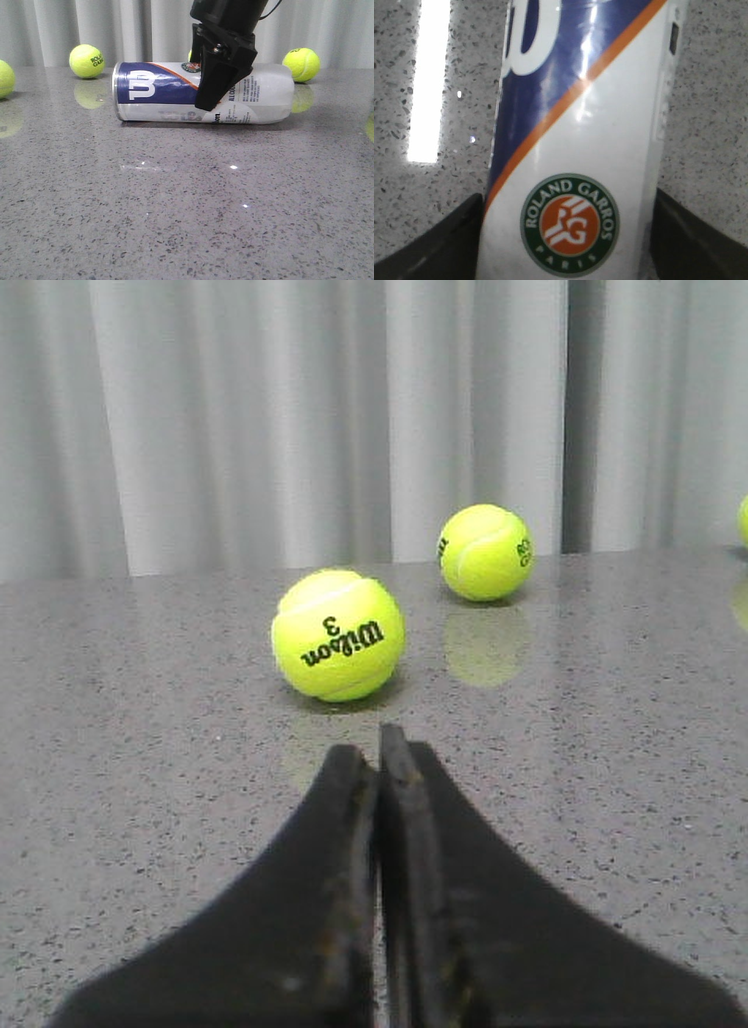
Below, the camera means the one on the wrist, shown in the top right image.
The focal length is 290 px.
planar fingertip move to the can at 573,116 (inches; use signs: + is right and up): +0.0, +1.9
